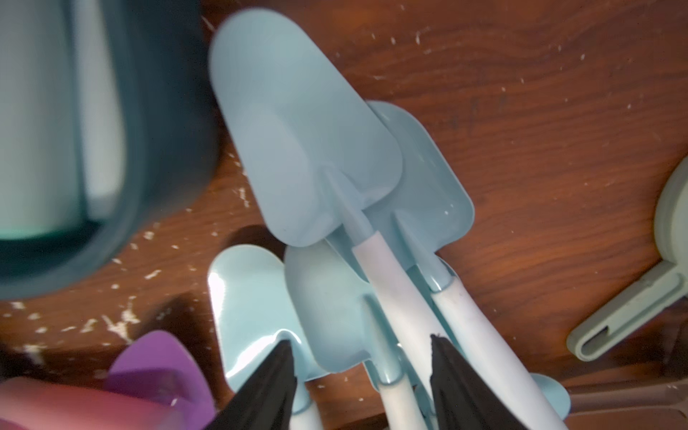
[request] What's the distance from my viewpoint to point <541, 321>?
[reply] It's about 17.1cm away.
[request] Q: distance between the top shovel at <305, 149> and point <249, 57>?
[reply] My estimate is 5.0cm.
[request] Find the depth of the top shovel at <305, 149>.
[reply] Roughly 12.9cm from the viewpoint.
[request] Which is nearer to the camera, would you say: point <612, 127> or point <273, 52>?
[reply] Point <273, 52> is closer.
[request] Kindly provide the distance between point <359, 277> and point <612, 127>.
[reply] Estimated: 18.4cm.
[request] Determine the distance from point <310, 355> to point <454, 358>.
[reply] About 10.1cm apart.
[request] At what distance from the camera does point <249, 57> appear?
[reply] Point <249, 57> sits about 12.1cm away.
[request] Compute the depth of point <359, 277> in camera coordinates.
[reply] Roughly 13.2cm from the viewpoint.
